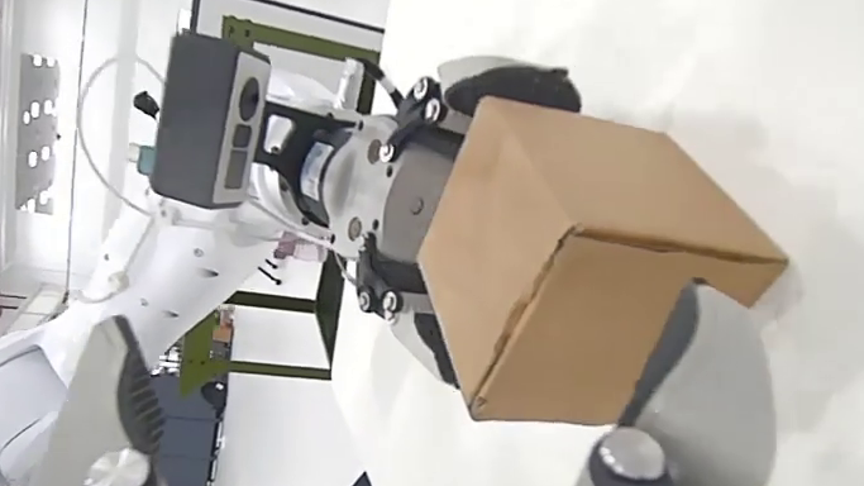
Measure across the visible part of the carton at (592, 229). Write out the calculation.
Actual size ≈ 11.8 cm
Endpoints: (456, 367), (677, 145)
Size in pixels = √((677 - 456)² + (367 - 145)²) = 313 px
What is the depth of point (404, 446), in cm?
49.8
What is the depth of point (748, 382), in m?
0.085
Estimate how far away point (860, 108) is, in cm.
16.0
